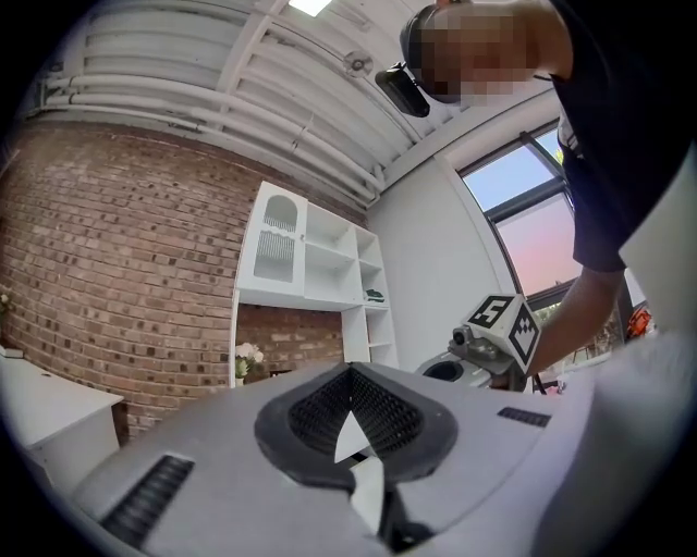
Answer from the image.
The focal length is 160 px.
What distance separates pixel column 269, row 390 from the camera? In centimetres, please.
7.0 centimetres

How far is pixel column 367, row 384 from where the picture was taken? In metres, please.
0.089 metres

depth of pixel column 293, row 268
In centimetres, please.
81.1 centimetres

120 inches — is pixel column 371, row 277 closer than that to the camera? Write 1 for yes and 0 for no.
1

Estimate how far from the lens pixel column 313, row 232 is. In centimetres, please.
131.4 centimetres

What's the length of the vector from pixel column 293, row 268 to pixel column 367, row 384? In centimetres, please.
79.1 centimetres

